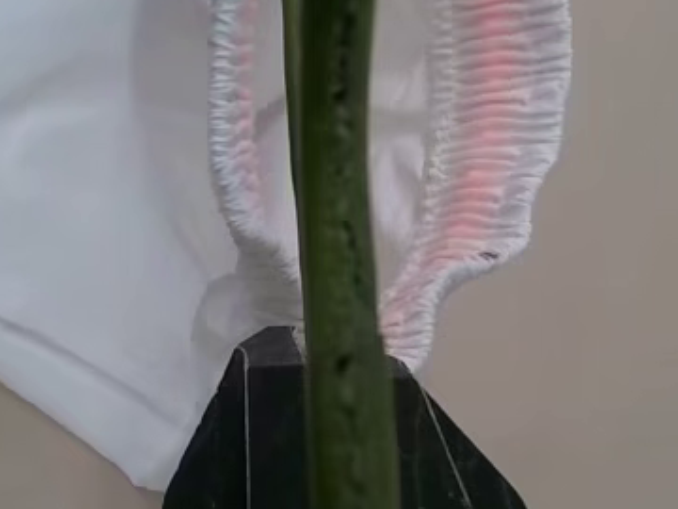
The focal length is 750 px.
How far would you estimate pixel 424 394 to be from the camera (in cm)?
7.3

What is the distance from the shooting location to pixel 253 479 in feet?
0.207

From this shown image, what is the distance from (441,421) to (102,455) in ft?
0.548

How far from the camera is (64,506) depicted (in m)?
0.205

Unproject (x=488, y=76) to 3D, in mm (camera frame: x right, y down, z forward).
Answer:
(23, -27, 120)

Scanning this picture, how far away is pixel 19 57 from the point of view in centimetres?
23.7

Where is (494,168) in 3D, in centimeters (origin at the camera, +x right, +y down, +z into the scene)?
(2.3, -1.3, 11.7)

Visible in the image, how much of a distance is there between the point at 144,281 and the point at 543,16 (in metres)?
0.148

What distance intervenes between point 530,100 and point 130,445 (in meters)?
0.153

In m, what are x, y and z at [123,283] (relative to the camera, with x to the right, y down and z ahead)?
(-0.067, 0.009, 0.227)

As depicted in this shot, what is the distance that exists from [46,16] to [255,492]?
0.733ft

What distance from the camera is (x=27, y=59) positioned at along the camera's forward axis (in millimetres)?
237

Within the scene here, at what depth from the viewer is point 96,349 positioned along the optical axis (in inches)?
8.60

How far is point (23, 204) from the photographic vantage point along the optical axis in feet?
0.736

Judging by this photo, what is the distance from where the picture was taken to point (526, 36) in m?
0.120

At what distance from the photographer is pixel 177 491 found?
2.53 inches

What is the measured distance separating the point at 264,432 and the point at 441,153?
0.064m
